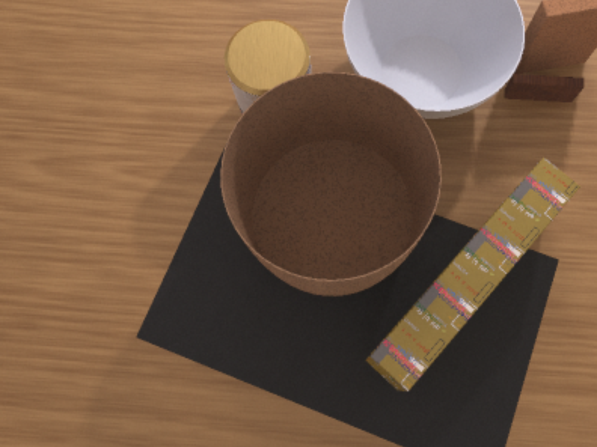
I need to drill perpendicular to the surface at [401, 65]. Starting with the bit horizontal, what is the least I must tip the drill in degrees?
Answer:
90°
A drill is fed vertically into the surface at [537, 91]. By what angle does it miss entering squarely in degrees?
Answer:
88°
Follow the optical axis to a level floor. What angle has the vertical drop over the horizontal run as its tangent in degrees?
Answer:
76°
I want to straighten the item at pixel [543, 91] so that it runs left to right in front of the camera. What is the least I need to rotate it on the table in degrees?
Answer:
5°
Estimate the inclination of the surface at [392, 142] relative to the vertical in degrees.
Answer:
4°
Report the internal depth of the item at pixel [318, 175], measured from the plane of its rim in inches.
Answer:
5 inches
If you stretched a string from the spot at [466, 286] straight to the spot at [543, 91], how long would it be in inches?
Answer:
9 inches
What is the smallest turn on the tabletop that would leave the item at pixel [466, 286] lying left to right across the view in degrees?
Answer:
47°
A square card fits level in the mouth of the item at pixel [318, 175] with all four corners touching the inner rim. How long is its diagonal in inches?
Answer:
7 inches
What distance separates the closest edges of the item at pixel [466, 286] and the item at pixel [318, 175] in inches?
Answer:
1 inch
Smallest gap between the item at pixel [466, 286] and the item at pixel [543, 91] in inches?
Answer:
4 inches
